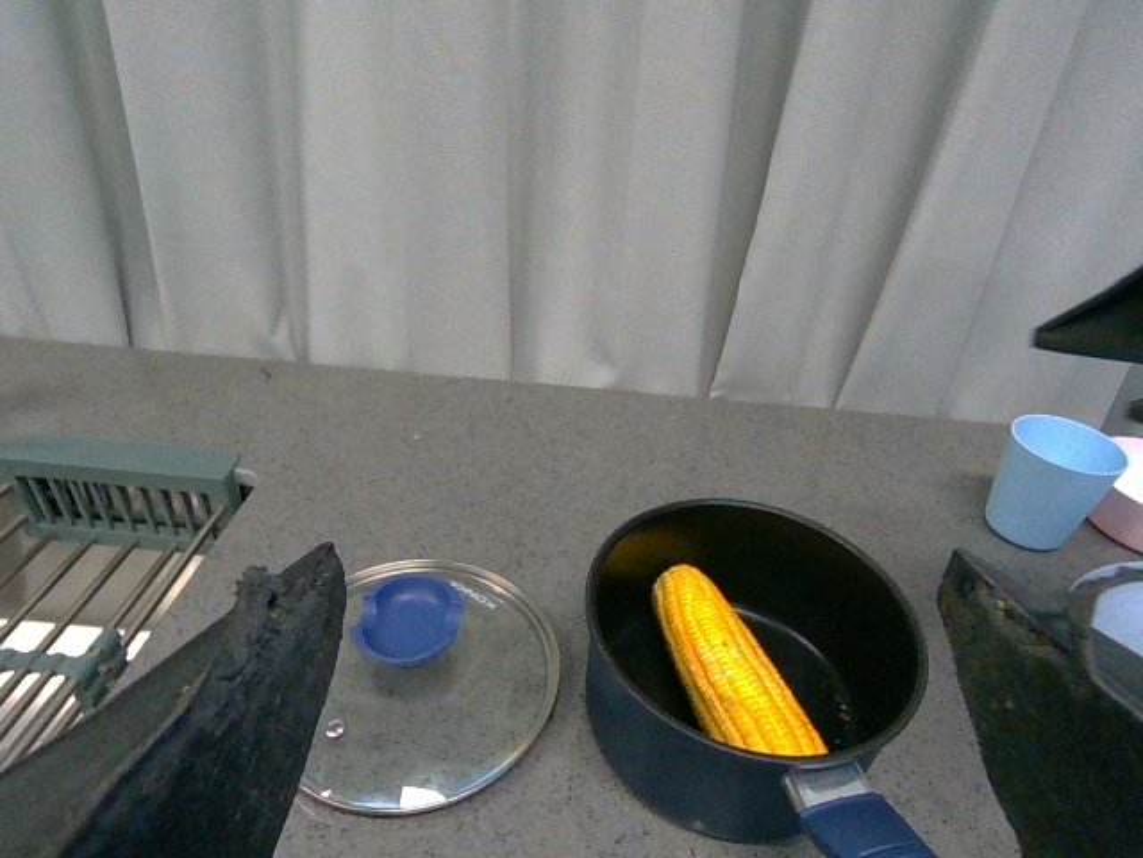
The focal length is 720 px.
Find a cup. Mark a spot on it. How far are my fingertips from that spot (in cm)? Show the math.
Where the fingertips would meet: pixel (643, 570), depth ≈ 10.2 cm
Cup: pixel (1058, 469), depth ≈ 50.2 cm
Ahead = object depth - fingertip depth = 50.2 - 10.2 = 40.0 cm
Right of the fingertips ≈ 33.6 cm
Down from the fingertips ≈ 0.2 cm
Distance = sqrt(ahead^2 + right^2 + down^2) = sqrt(40.0^2 + 33.6^2 + 0.2^2) = 52.2 cm
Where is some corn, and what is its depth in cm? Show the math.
Location: (743, 701)
Edges: (689, 699), (762, 650)
Size in the image = sqrt((762 - 689)^2 + (699 - 650)^2) = 88 px
Actual size ≈ 4.5 cm
Depth = focal length * actual size / size in the image = 720 * 4.5 / 88 = 36.8 cm
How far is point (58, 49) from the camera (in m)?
0.583
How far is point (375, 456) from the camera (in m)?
0.598
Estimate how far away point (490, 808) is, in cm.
35.3
